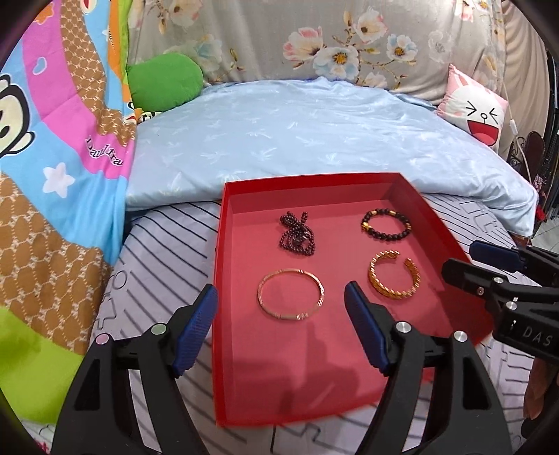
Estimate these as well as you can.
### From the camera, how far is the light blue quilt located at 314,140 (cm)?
36.4cm

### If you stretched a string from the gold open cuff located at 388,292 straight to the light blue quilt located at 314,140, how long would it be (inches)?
11.3in

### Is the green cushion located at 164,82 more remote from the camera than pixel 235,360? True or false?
True

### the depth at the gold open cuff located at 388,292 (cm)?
18.6cm

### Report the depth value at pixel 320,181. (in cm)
26.0cm

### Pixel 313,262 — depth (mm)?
223mm

